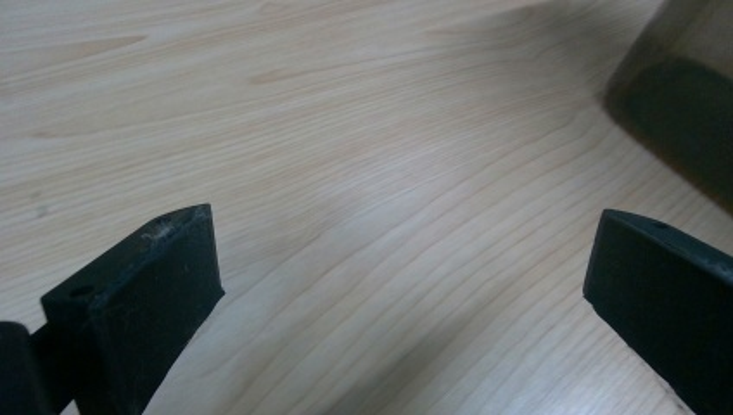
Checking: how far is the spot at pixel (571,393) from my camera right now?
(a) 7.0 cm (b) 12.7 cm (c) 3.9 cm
(b)

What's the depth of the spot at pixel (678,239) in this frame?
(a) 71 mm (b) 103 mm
(a)

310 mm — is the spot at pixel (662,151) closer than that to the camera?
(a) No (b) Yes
(b)

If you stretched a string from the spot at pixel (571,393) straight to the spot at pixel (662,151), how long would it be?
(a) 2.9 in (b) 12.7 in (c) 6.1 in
(c)

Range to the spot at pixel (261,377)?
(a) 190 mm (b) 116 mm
(b)

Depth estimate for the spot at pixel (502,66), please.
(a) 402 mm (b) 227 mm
(b)

